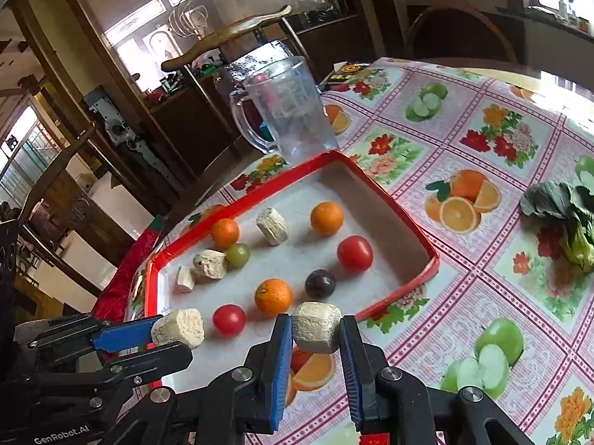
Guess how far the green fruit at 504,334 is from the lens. about 17.5cm
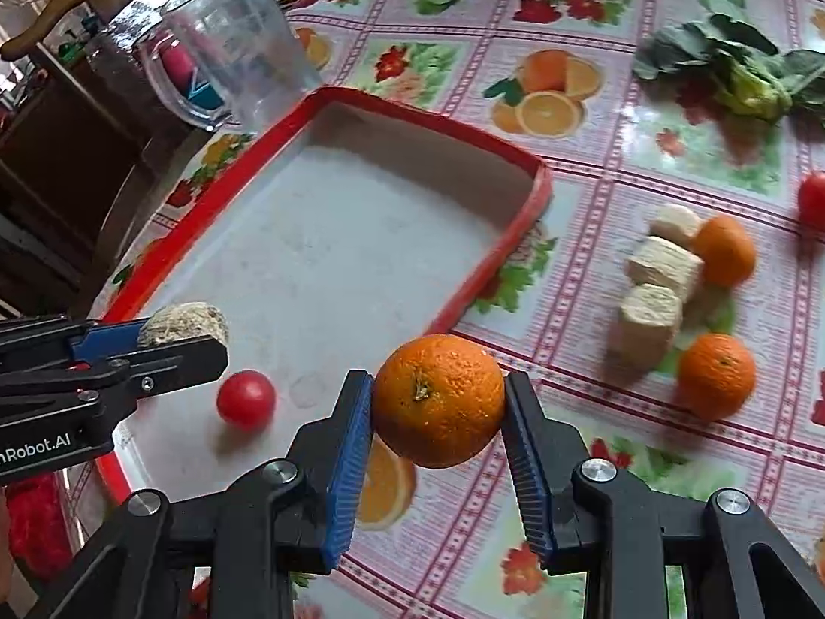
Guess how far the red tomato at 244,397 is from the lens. about 21.2cm
